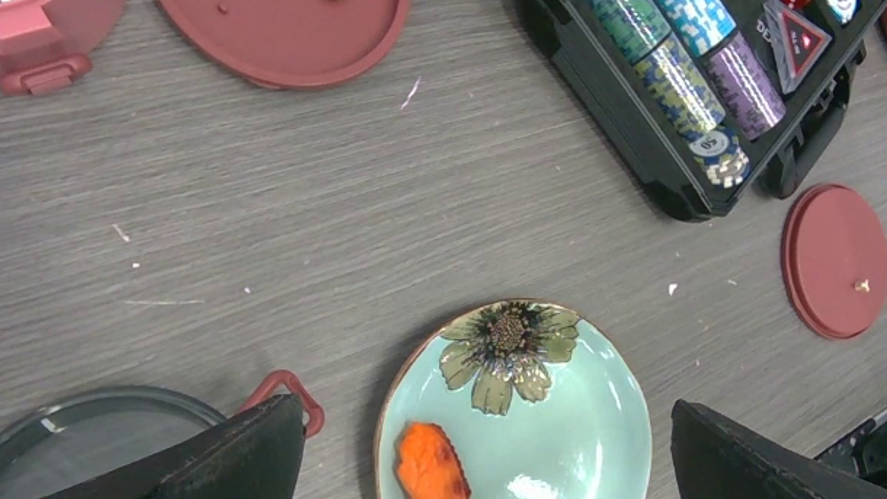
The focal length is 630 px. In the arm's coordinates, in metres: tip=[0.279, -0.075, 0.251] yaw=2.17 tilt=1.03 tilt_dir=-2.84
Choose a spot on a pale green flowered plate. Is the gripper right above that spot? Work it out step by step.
Pale green flowered plate: pixel (540, 415)
Spot straight below the gripper: (307, 396)
Error right in the image: about 0.152 m
Error up in the image: about -0.013 m
Image right, in the arm's axes = (cos(yaw), sin(yaw)) = (cos(2.17), sin(2.17)) = (-0.564, 0.826)
Image up, in the arm's axes = (-sin(yaw), cos(yaw)) = (-0.826, -0.564)
Move = error right * image right + error up * image up = 0.152 * (-0.564, 0.826) + (-0.013) * (-0.826, -0.564) = (-0.075, 0.133) m
Target = tip + move = (0.279, -0.075) + (-0.075, 0.133) = (0.204, 0.058) m
Distance to move = sqrt((-0.075)^2 + 0.133^2) = 0.153 m
Lined up (within 0.02 m)? 0.153 >= 0.02, so no
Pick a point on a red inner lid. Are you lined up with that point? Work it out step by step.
Red inner lid: pixel (297, 38)
Spot straight below the gripper: (307, 396)
Error right in the image: about -0.014 m
Error up in the image: about 0.206 m
Image right, in the arm's axes = (cos(yaw), sin(yaw)) = (cos(2.17), sin(2.17)) = (-0.564, 0.826)
Image up, in the arm's axes = (-sin(yaw), cos(yaw)) = (-0.826, -0.564)
Move = error right * image right + error up * image up = -0.014 * (-0.564, 0.826) + 0.206 * (-0.826, -0.564) = (-0.162, -0.128) m
Target = tip + move = (0.279, -0.075) + (-0.162, -0.128) = (0.117, -0.203) m
Distance to move = sqrt((-0.162)^2 + (-0.128)^2) = 0.206 m
Lined up (within 0.02 m)? 0.206 >= 0.02, so no
